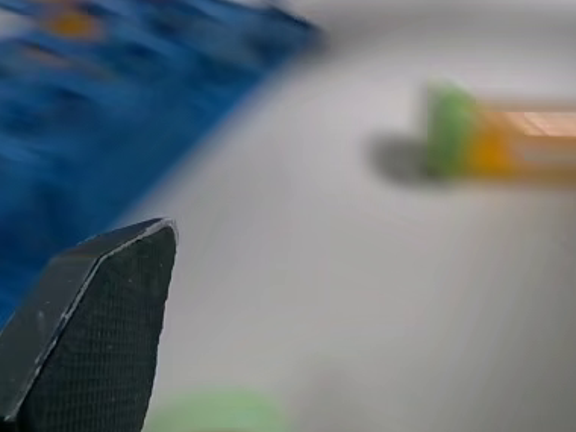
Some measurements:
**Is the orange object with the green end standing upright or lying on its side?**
It is lying on its side.

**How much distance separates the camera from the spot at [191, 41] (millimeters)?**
Depth: 218 mm.

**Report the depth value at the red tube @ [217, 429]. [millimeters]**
It's 125 mm away.

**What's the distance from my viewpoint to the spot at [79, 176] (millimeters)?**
It's roughly 175 mm from the lens.

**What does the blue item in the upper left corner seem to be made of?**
Fabric or soft plastic

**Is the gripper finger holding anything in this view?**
No, nothing is touching the visible gripper finger.

